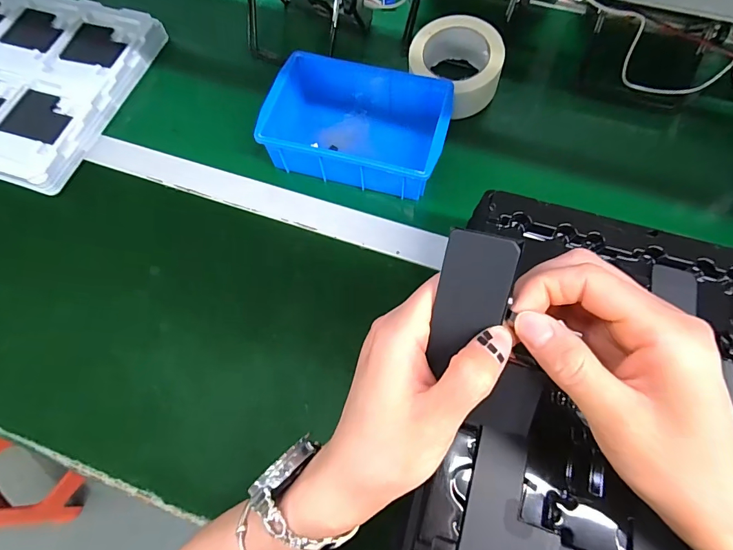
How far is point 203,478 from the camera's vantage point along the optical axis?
0.383 meters

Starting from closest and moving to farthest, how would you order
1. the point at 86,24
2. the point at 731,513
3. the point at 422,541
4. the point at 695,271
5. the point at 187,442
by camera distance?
the point at 731,513 < the point at 422,541 < the point at 695,271 < the point at 187,442 < the point at 86,24

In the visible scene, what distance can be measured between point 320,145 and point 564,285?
380 mm

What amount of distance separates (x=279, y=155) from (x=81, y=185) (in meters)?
0.263

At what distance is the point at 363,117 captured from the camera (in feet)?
1.654

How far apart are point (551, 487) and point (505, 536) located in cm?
4.1

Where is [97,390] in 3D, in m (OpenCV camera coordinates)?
(-0.274, 0.116, 0.420)

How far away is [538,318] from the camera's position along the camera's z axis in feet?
0.583

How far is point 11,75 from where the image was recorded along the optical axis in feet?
1.723

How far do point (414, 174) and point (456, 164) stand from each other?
12.3 cm

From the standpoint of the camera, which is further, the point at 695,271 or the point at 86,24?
the point at 86,24

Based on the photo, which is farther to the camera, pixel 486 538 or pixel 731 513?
pixel 486 538

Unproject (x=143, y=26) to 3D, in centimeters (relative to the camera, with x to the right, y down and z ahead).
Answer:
(-30.2, -34.0, 53.3)

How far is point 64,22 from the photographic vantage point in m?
0.557

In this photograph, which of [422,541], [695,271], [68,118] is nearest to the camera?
[422,541]

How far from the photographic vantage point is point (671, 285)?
0.291 m

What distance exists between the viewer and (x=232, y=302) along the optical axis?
1.462 feet

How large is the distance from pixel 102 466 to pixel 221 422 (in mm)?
110

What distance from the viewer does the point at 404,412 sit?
0.185 metres

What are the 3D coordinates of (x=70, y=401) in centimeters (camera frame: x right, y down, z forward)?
(-30.1, 12.7, 41.9)

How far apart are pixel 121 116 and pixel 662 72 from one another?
31.86 inches

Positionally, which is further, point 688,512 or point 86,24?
point 86,24

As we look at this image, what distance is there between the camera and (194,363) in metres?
0.427
